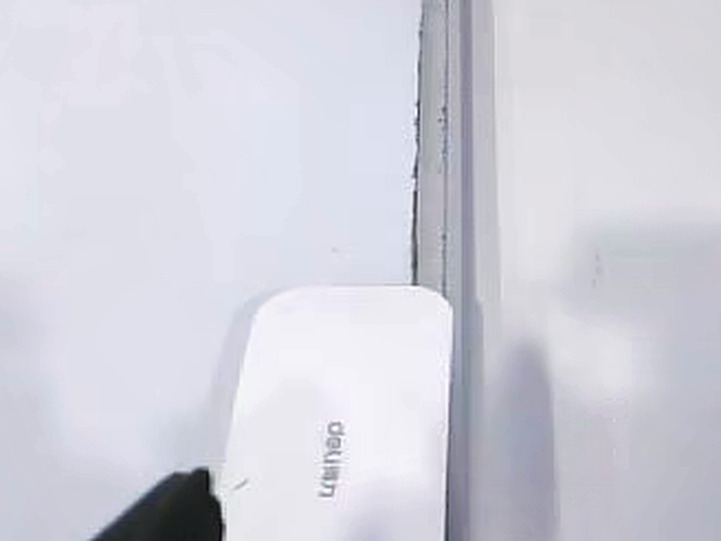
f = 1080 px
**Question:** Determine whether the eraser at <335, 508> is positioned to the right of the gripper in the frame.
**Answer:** No.

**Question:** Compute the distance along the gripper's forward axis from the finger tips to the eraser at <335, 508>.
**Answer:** Around 13.7 centimetres.

